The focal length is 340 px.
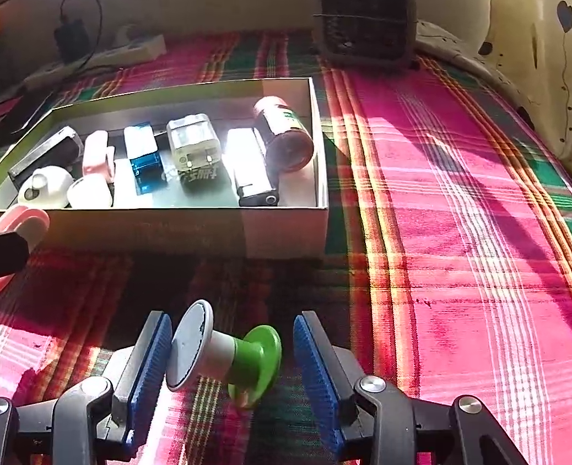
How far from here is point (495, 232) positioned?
179 millimetres

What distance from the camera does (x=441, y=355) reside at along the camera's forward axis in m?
0.132

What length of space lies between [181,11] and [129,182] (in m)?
0.424

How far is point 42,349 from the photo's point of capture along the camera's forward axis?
130 millimetres

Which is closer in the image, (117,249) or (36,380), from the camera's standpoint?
(36,380)

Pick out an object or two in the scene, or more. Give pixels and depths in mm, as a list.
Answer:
- plaid cloth (480,218): 188 mm

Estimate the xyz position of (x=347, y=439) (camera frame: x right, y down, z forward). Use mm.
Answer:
(16, 47, 66)

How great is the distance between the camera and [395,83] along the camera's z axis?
0.328 meters

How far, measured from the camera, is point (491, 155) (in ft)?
0.778

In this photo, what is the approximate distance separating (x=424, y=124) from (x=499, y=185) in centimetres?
8.7

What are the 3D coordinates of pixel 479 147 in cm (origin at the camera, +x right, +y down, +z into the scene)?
(16.4, -6.9, 24.4)

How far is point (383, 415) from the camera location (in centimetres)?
7.0

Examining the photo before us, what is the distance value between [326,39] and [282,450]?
38.4 centimetres

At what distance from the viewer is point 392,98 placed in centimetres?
29.9

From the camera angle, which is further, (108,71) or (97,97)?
(108,71)

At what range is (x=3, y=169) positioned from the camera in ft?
0.637

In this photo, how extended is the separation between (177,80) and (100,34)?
0.298 m

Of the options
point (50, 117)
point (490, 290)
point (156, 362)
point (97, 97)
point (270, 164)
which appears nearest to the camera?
point (156, 362)
